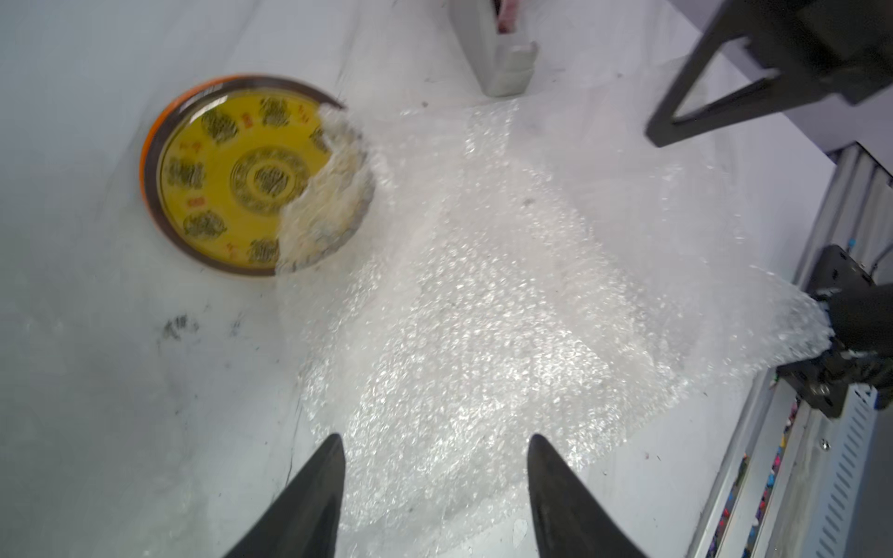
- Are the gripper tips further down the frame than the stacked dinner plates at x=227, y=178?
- Yes.
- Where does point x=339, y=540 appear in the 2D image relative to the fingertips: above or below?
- Below.
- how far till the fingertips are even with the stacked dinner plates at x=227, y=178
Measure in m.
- Approx. 0.176m.
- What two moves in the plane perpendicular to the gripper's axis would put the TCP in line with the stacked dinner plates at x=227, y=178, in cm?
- Left 16.0cm, up 4.3cm.
